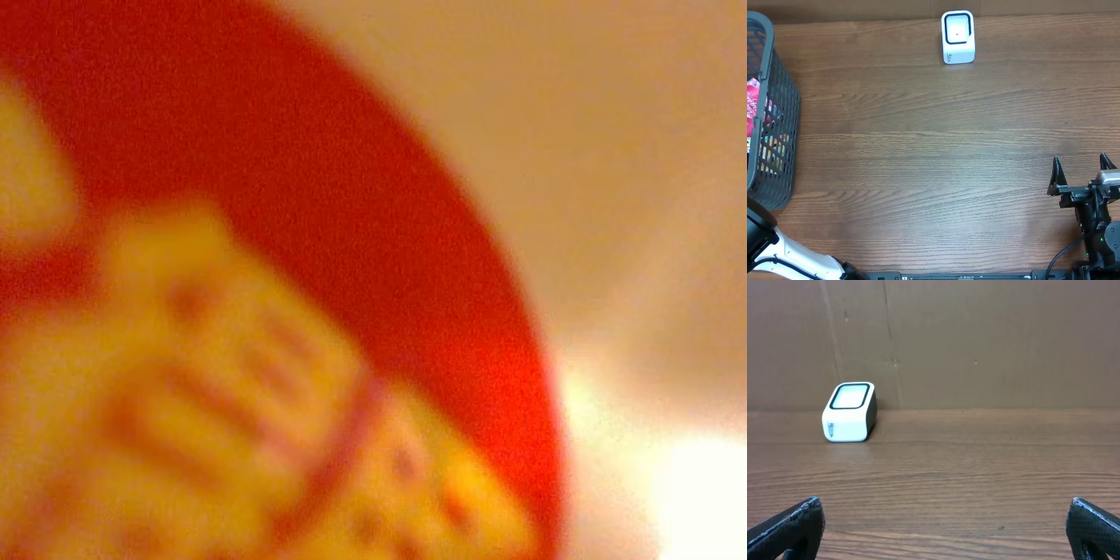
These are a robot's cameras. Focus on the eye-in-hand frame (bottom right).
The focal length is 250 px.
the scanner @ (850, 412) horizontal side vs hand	Left
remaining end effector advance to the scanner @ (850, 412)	385 millimeters
